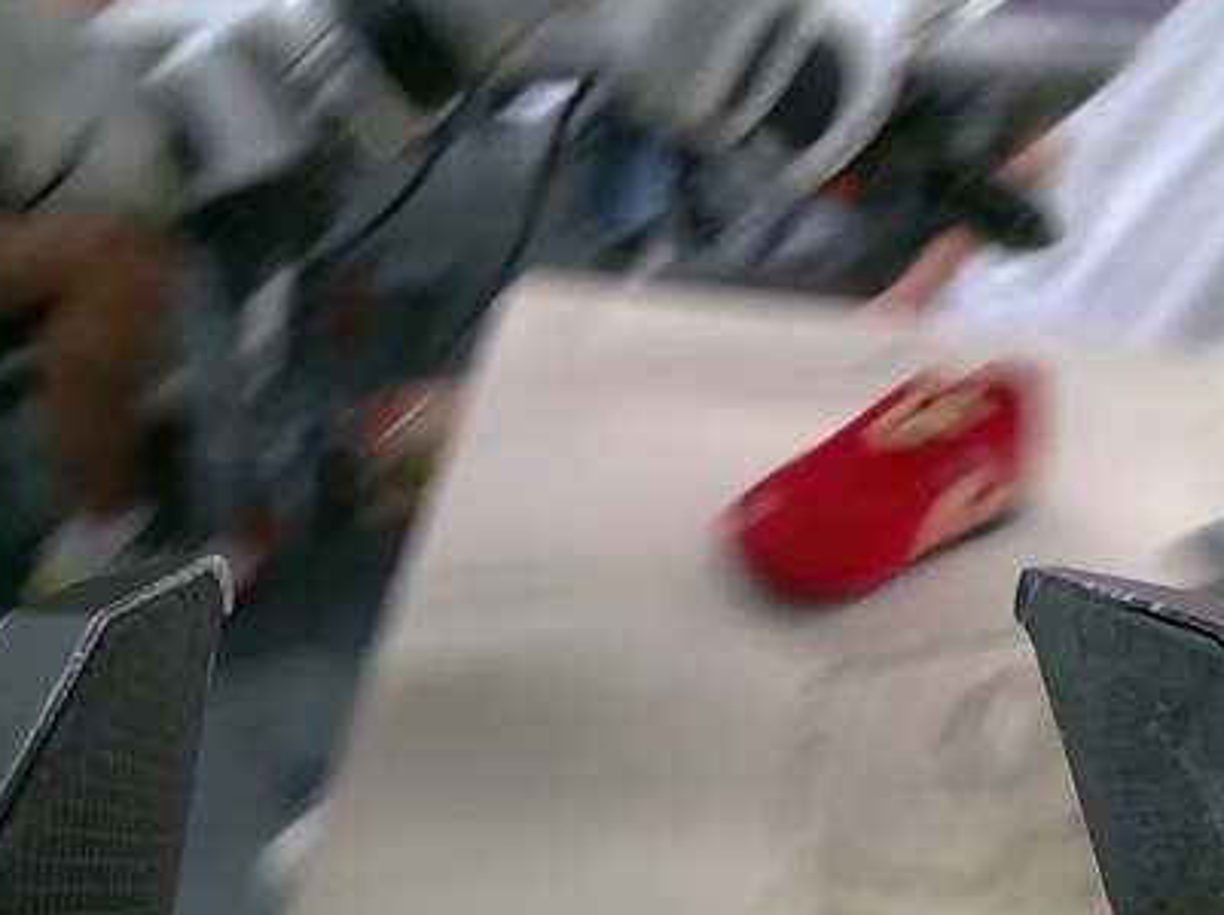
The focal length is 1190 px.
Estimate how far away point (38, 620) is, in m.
0.077
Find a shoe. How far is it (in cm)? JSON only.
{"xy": [932, 465], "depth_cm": 48.3}
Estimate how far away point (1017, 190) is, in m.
0.401
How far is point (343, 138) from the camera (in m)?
0.393
